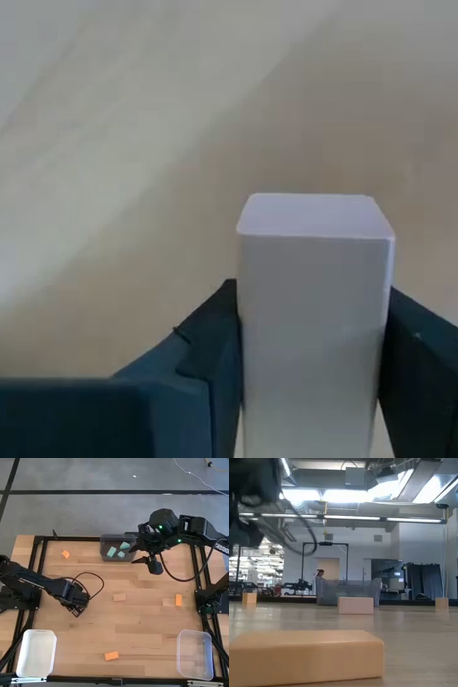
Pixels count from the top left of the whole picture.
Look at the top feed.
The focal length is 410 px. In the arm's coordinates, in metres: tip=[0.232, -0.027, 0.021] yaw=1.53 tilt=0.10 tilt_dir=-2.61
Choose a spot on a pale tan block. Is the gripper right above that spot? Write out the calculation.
Pale tan block: at (314, 306)
Spot straight below the gripper: (302, 305)
Error right in the image ≈ 0.002 m
Error up in the image ≈ 0.012 m
Image right, in the arm's axes = (cos(yaw), sin(yaw)) = (cos(1.53), sin(1.53)) = (0.041, 0.999)
Image up, in the arm's axes = (-sin(yaw), cos(yaw)) = (-0.999, 0.041)
Move = error right * image right + error up * image up = 0.002 * (0.041, 0.999) + 0.012 * (-0.999, 0.041) = (-0.012, 0.002) m
Target = tip + move = (0.232, -0.027) + (-0.012, 0.002) = (0.220, -0.025) m
Length of the move = sqrt((-0.012)^2 + 0.002^2) = 0.012 m
Lined up (within 0.02 m)? 0.012 < 0.02, so yes
